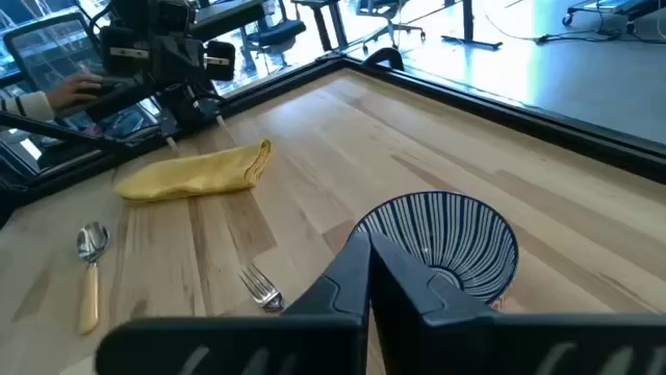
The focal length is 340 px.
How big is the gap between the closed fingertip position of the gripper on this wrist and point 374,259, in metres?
0.022

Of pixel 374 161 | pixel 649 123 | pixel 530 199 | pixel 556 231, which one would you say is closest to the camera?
pixel 556 231

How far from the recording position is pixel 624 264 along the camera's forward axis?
0.842ft

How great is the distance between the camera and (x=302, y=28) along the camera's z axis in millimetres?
2906

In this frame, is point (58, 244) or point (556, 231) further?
point (58, 244)

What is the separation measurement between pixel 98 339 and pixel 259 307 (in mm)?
166

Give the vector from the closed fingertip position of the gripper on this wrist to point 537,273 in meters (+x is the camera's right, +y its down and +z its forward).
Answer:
(0.151, 0.049, 0.159)

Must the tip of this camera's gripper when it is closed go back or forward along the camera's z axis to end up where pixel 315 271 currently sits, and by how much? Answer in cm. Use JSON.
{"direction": "forward", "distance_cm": 21.7}

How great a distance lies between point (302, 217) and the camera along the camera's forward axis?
0.396 metres

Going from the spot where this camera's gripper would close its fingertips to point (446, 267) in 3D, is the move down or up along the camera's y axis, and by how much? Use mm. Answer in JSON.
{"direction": "down", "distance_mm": 42}

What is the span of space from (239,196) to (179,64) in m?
0.231

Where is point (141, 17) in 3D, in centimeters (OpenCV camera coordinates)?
(-29.1, -25.6, 49.7)

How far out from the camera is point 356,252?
3.44 inches

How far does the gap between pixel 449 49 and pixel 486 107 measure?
10.379ft

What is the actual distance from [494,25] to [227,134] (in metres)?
3.589

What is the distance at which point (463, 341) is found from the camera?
0.043m

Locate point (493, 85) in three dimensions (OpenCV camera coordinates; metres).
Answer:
(1.153, -0.754, 2.454)

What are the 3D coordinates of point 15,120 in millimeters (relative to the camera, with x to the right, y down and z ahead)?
(-573, -122, 595)

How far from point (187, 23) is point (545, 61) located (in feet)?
9.215

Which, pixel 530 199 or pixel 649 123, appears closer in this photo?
pixel 530 199

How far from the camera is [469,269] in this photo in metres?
0.251

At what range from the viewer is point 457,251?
0.849 feet

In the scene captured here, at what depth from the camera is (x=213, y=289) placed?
0.340 meters

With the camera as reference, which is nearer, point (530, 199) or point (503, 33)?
point (530, 199)

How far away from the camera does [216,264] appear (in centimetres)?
36.8

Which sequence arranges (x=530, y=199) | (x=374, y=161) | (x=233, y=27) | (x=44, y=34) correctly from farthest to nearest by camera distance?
(x=44, y=34) → (x=233, y=27) → (x=374, y=161) → (x=530, y=199)
